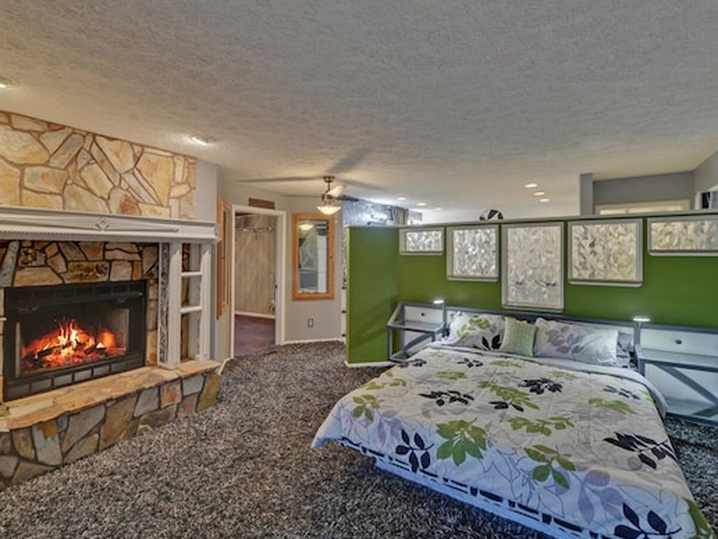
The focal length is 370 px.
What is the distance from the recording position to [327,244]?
6316 mm

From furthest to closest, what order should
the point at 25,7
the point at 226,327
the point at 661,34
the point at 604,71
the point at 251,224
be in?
the point at 251,224
the point at 226,327
the point at 604,71
the point at 661,34
the point at 25,7

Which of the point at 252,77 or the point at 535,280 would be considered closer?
the point at 252,77

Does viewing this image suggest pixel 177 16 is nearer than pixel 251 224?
Yes

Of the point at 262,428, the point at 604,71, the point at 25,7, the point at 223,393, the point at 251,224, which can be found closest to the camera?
the point at 25,7

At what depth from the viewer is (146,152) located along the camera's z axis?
11.1 feet

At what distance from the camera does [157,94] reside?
7.45ft

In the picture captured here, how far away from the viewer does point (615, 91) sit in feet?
7.85

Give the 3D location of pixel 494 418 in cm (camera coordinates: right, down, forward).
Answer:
(79, 87, 225)

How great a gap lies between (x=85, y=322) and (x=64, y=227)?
0.96 metres

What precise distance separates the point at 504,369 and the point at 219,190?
3681 millimetres

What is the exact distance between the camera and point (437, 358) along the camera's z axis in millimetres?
3413

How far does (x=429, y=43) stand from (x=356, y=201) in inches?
197

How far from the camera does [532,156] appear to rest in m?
3.90

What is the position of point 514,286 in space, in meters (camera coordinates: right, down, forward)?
(1.72, 0.18, 4.29)

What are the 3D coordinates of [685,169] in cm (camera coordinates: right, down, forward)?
(373, -116, 454)

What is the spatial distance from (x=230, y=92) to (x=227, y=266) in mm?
3065

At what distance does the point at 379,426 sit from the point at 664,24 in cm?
245

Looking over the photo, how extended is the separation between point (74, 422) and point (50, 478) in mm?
339

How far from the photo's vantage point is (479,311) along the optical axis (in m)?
4.43

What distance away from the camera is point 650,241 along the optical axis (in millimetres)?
3675

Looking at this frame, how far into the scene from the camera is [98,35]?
64.3 inches

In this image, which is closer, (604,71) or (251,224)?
(604,71)
